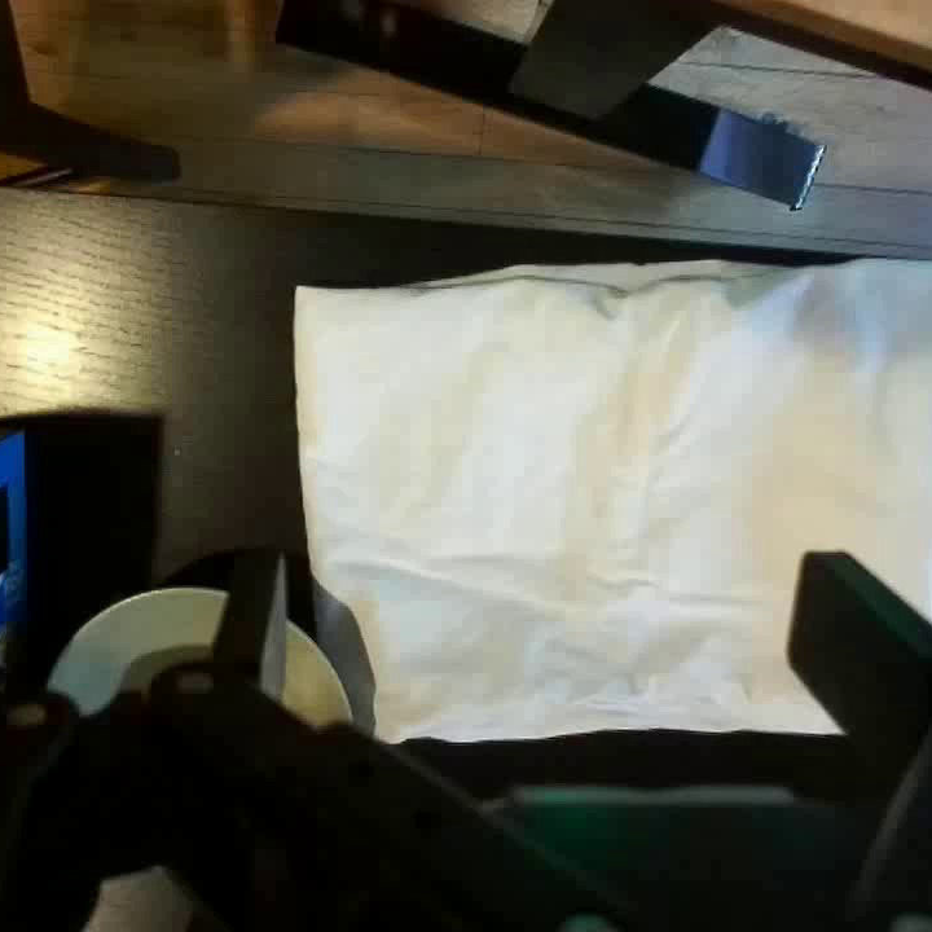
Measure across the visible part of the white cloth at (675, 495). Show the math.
Real span: about 24.8 cm
Endpoints: (671, 263), (681, 729)
Span in the image = sqrt((681 - 671)^2 + (729 - 263)^2) = 466 px
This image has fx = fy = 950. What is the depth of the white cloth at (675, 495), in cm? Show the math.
Distance = focal length * real span / span in the image = 950 * 24.8 / 466 = 50.6 cm
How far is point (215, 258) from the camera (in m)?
0.492
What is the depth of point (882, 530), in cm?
47.6
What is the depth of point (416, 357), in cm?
48.3
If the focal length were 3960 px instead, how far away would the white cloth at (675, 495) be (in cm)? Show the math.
Distance = focal length * real span / span in the image = 3960 * 24.8 / 466 = 210.7 cm
